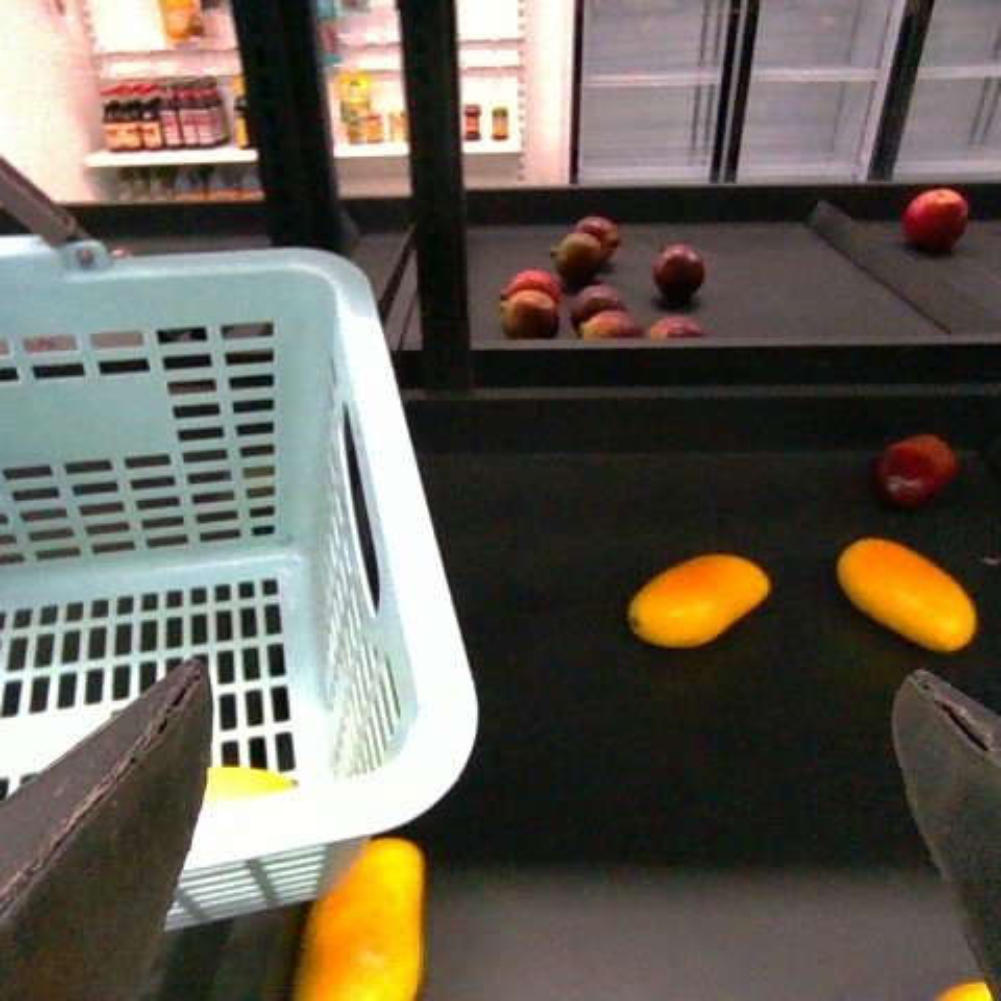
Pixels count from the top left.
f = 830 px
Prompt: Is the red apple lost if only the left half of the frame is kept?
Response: yes

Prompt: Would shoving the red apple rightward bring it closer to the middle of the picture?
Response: no

